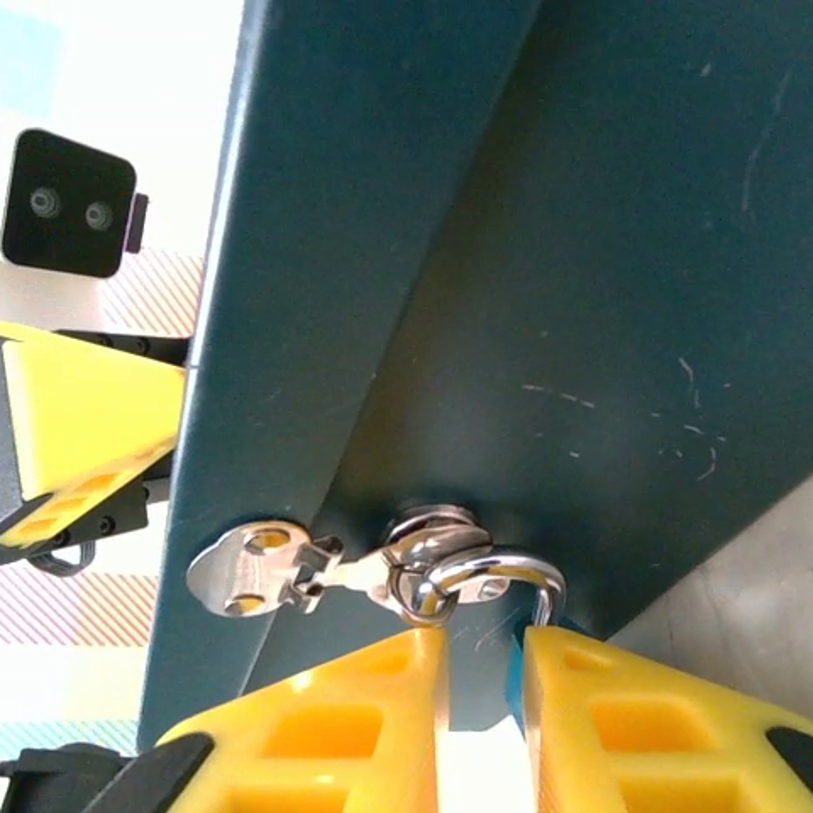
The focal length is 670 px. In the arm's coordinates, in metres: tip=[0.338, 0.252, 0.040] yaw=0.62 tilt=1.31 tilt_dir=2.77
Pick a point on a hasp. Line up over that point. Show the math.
Hasp: pixel (263, 568)
Going straight down, the gripper lands at: (485, 659)
Error right in the picture: about 0.007 m (measured in the arm's xy plane; from this camera angle, the point appears left of the landing spot)
Error up in the picture: about 0.008 m
Picture right, in the arm's axes = (cos(yaw), sin(yaw)) = (cos(0.62), sin(0.62)) = (0.814, 0.581)
Picture up, in the arm's axes = (-sin(yaw), cos(yaw)) = (-0.581, 0.814)
Move = error right * picture right + error up * picture up = 0.007 * (0.814, 0.581) + 0.008 * (-0.581, 0.814) = (0.001, 0.011) m
New position = tip + move = (0.338, 0.252) + (0.001, 0.011) = (0.339, 0.263) m
Distance to move = sqrt(0.001^2 + 0.011^2) = 0.011 m
Lined up before the move (within 0.02 m)? 0.011 < 0.02, so yes
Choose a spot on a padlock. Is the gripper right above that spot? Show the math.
Padlock: pixel (508, 564)
Going straight down, the gripper lands at: (485, 659)
Error right in the picture: about 0.012 m
Error up in the picture: about 0.010 m
Picture right, in the arm's axes = (cos(yaw), sin(yaw)) = (cos(0.62), sin(0.62)) = (0.814, 0.581)
Picture up, in the arm's axes = (-sin(yaw), cos(yaw)) = (-0.581, 0.814)
Move = error right * picture right + error up * picture up = 0.012 * (0.814, 0.581) + 0.010 * (-0.581, 0.814) = (0.004, 0.015) m
New position = tip + move = (0.338, 0.252) + (0.004, 0.015) = (0.342, 0.267) m
Distance to move = sqrt(0.004^2 + 0.015^2) = 0.016 m
Lined up (within 0.02 m)? 0.016 < 0.02, so yes
